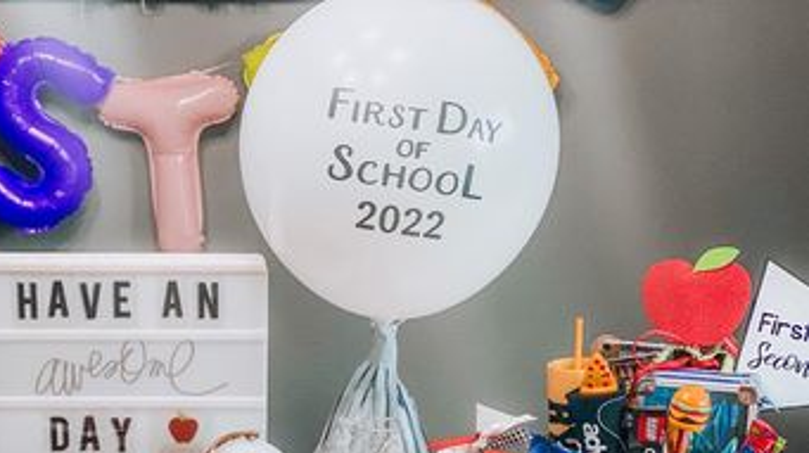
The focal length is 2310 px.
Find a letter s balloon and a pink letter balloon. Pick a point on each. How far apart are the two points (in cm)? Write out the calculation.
Letter s balloon: at (36, 134), depth ≈ 359.5 cm
Pink letter balloon: at (172, 143), depth ≈ 362.9 cm
Offset across the image ≈ 20.9 cm
Depth offset = 362.9 - 359.5 = 3.4 cm
Total distance = √(offset across the image² + depth offset²) = √(20.9² + 3.4²) = 21.2 cm
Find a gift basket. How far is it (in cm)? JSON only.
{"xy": [651, 430], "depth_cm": 306.7}
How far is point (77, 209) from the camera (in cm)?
368.2
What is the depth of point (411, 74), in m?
3.02
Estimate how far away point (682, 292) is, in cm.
324.8
